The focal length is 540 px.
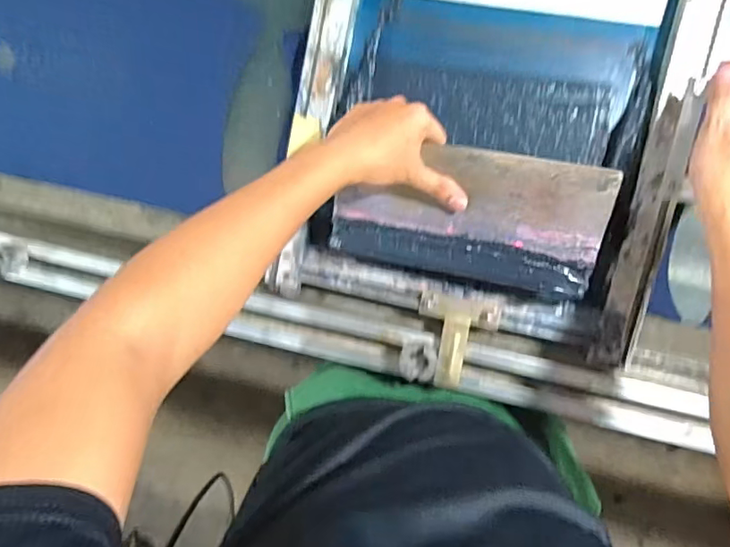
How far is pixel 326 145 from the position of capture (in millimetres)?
436

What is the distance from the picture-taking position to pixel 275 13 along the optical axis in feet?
1.980

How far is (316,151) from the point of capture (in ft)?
1.423

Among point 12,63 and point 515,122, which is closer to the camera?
point 515,122

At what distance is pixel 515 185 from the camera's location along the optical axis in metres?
0.490

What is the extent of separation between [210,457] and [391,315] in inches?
51.54

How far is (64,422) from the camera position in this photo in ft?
0.847

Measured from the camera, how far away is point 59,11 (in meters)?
0.652

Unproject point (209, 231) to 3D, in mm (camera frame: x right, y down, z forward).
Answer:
(-109, -30, 376)

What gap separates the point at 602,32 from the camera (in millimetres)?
559

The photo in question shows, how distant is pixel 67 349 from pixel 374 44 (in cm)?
44.9

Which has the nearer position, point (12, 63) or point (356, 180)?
point (356, 180)

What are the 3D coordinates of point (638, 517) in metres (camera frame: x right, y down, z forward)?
(0.712, 0.635, 1.400)

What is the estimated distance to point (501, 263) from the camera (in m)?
0.523

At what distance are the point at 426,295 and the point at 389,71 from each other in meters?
0.249

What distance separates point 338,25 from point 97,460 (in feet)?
1.579

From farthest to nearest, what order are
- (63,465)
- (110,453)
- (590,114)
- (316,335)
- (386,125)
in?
(316,335) → (590,114) → (386,125) → (110,453) → (63,465)

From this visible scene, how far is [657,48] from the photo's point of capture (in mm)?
540

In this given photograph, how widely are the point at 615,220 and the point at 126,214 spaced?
1444 mm

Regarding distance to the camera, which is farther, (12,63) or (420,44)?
(12,63)

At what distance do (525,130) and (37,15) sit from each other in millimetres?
599

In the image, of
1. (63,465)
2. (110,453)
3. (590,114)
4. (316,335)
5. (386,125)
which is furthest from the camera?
(316,335)

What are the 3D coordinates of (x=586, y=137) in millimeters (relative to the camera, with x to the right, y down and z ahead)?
(231, -142, 560)
